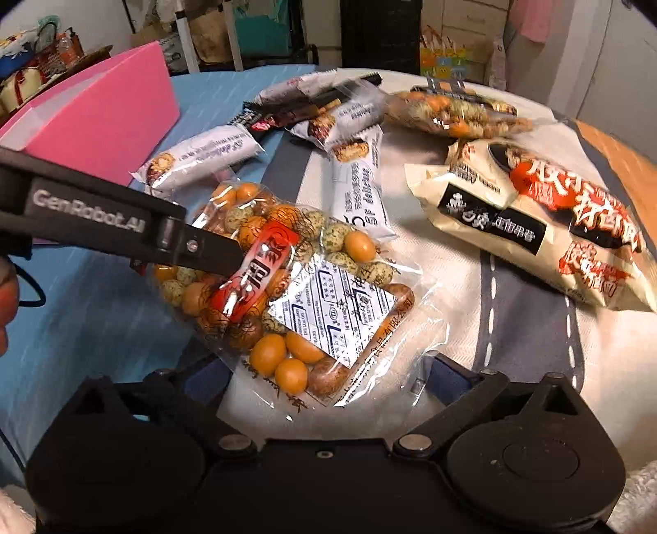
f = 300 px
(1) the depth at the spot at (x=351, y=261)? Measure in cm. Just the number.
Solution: 15.1
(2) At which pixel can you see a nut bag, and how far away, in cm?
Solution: (x=288, y=288), 14.6 cm
